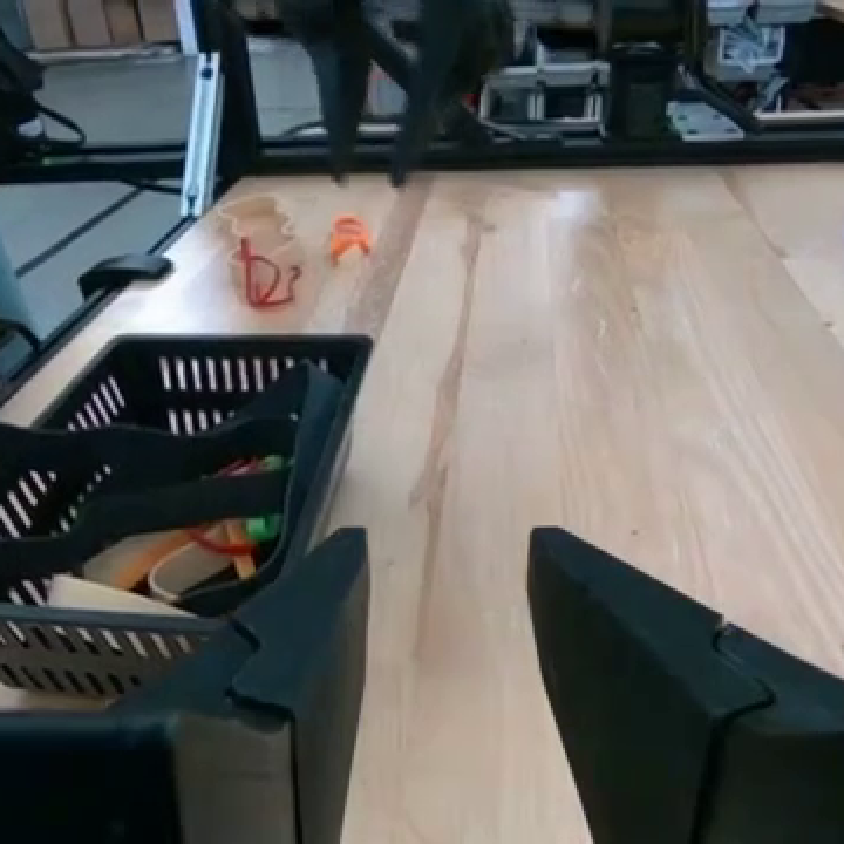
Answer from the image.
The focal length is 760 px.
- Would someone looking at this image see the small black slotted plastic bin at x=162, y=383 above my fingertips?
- Yes.
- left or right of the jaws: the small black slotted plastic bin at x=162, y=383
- Left, judging by the image.
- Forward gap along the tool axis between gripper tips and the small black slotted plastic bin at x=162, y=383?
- About 0.212 meters along the axis.
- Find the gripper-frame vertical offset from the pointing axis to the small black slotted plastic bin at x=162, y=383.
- Move the gripper 0.042 meters down.
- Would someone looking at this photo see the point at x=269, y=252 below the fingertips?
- No.
